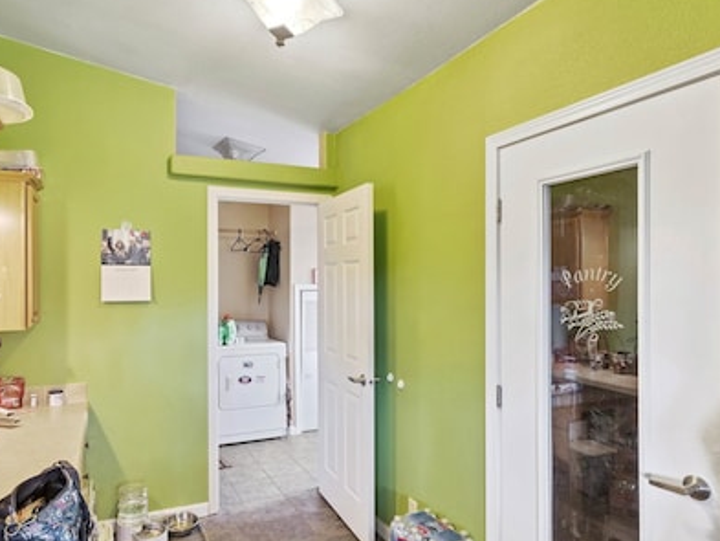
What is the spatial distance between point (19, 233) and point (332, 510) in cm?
245

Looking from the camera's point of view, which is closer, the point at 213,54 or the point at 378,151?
the point at 213,54

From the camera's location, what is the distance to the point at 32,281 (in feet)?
7.63

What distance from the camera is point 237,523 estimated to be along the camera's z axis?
2936 mm

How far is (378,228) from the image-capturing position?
9.75 feet

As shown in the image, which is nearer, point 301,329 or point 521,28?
point 521,28

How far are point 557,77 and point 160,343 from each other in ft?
8.08

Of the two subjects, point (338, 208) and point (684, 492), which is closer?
point (684, 492)

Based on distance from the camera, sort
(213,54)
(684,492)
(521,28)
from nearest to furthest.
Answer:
(684,492) < (521,28) < (213,54)

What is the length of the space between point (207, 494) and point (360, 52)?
271 cm

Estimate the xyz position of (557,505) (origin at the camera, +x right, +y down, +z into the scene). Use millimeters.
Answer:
(703, 858, 1912)

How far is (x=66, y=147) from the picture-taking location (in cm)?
264

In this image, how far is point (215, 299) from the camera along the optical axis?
10.1ft

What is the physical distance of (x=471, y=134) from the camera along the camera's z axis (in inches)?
88.7

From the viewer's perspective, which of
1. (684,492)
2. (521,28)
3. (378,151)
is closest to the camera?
(684,492)

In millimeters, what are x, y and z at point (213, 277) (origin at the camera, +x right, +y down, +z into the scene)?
(-957, 47, 3073)

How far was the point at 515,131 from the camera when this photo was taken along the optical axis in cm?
200

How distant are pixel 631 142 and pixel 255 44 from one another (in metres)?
1.62

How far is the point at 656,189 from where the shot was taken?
5.12 ft

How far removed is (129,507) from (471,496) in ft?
6.21

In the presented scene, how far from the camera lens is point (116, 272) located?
276 cm

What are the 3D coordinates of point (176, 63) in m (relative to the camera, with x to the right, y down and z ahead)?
(-1.01, -1.13, 2.59)

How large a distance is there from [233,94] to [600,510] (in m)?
2.72
